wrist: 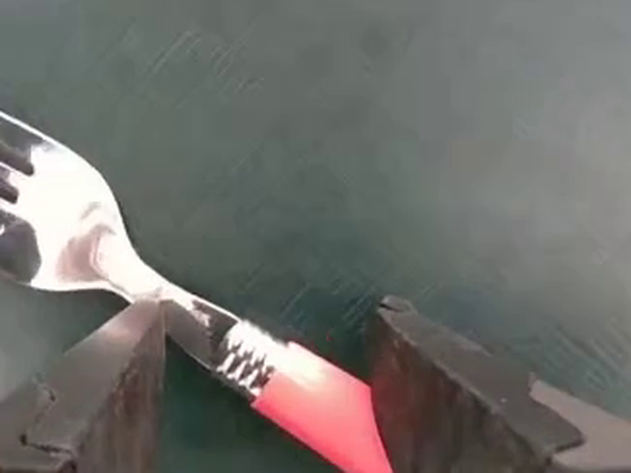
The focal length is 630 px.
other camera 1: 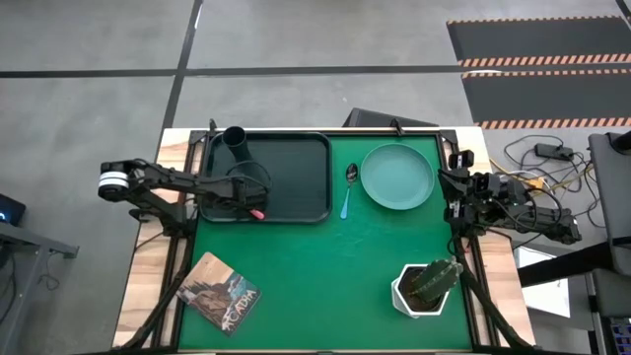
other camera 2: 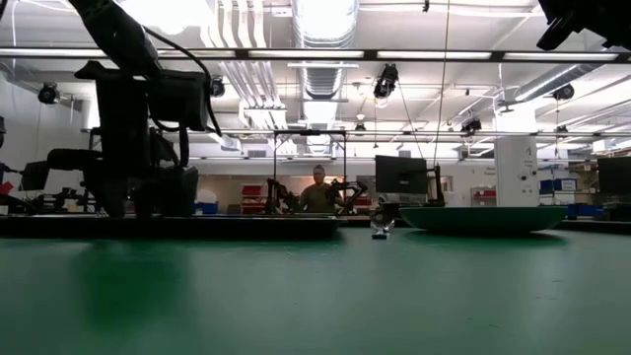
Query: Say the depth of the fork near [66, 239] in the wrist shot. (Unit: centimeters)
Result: around 11.4 centimeters
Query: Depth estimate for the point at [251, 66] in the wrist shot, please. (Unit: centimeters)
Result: around 11.7 centimeters
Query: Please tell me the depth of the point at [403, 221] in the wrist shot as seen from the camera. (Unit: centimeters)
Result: around 11.9 centimeters
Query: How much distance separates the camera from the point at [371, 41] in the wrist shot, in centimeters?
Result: around 11.7 centimeters
